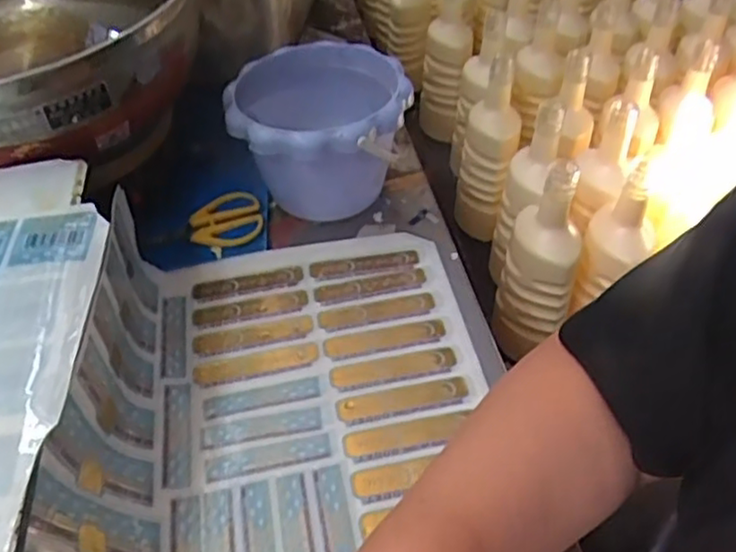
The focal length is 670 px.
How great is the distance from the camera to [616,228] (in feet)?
2.267

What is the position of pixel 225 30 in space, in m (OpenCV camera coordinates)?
(-0.148, -0.255, 0.700)

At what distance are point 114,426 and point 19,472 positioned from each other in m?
0.126

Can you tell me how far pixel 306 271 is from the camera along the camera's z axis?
0.580 meters

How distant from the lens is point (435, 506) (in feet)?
0.921

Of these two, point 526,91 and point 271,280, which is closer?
point 271,280

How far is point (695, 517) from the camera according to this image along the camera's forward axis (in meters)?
0.307

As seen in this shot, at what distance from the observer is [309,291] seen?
0.564 m

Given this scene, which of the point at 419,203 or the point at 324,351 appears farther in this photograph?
the point at 419,203

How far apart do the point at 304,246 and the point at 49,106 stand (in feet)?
0.745

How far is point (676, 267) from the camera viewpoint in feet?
1.091

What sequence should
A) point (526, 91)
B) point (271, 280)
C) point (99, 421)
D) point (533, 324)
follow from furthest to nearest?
point (526, 91), point (533, 324), point (271, 280), point (99, 421)

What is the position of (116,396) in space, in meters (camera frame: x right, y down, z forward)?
(-0.165, 0.079, 0.444)

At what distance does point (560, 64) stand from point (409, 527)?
3.231ft

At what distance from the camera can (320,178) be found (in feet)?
1.889

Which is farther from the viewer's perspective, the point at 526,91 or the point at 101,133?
the point at 526,91

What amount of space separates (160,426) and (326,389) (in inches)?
4.64

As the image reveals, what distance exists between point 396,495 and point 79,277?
0.238 metres

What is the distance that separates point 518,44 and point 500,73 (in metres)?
0.248

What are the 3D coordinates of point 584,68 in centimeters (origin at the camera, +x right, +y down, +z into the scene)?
(27.2, -26.1, 84.6)

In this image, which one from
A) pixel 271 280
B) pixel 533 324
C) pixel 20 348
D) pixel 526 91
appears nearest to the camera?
pixel 20 348

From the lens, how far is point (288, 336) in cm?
52.9

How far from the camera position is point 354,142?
519 millimetres
